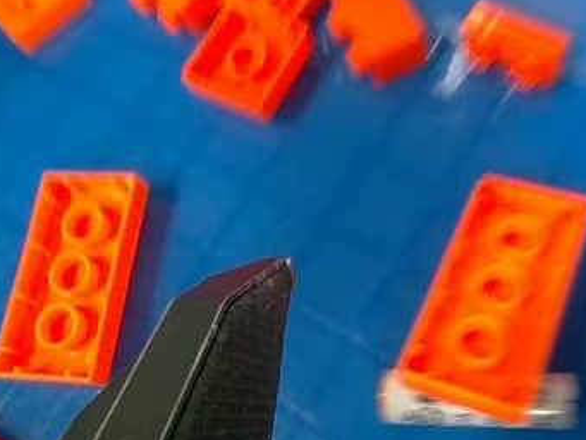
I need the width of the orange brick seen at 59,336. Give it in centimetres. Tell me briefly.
The width across the orange brick seen at 59,336 works out to 3 centimetres.

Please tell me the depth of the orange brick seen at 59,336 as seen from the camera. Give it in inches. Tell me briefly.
The estimated depth of the orange brick seen at 59,336 from the camera is 8 inches.

